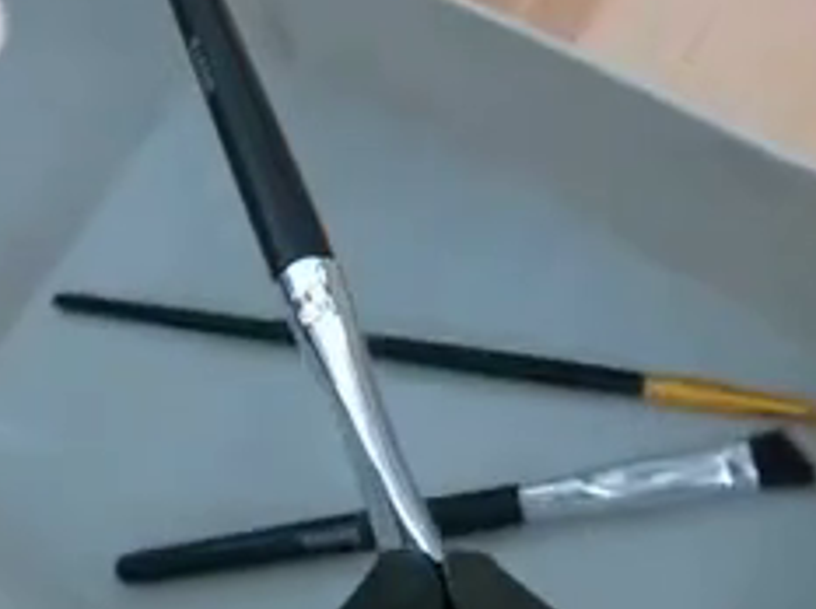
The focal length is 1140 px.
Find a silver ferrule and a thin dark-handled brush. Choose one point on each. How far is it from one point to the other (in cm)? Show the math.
Silver ferrule: at (667, 481), depth ~ 20.6 cm
Thin dark-handled brush: at (768, 463), depth ~ 20.1 cm
Gap across the image ~ 1.7 cm
Depth gap = 20.6 - 20.1 = 0.5 cm
Total distance = sqrt(gap across the image**2 + depth gap**2) = sqrt(1.7**2 + 0.5**2) = 1.8 cm
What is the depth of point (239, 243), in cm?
24.6
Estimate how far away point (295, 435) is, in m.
0.232
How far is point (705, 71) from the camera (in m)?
0.227
